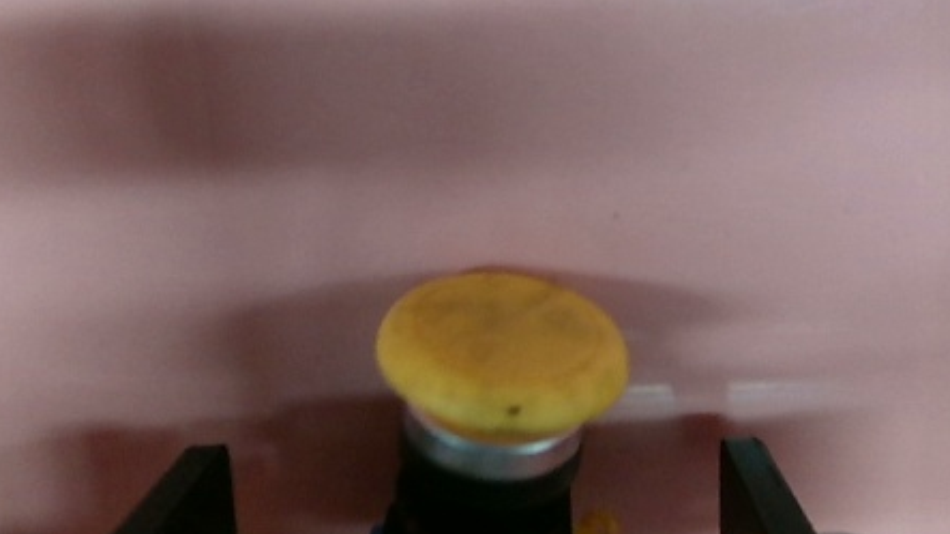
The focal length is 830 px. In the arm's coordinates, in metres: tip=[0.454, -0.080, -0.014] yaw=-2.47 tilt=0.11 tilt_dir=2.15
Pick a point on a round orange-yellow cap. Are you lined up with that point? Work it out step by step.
Round orange-yellow cap: pixel (500, 361)
Spot straight below the gripper: (477, 459)
Error right in the picture ≈ 0.007 m
Error up in the picture ≈ 0.036 m
Picture right, in the arm's axes = (cos(yaw), sin(yaw)) = (cos(-2.47), sin(-2.47)) = (-0.783, -0.622)
Picture up, in the arm's axes = (-sin(yaw), cos(yaw)) = (0.622, -0.783)
Move = error right * picture right + error up * picture up = 0.007 * (-0.783, -0.622) + 0.036 * (0.622, -0.783) = (0.017, -0.033) m
New position = tip + move = (0.454, -0.080) + (0.017, -0.033) = (0.471, -0.113) m
Length of the move = sqrt(0.017^2 + (-0.033)^2) = 0.037 m
Lined up (within 0.02 m)? 0.037 >= 0.02, so no
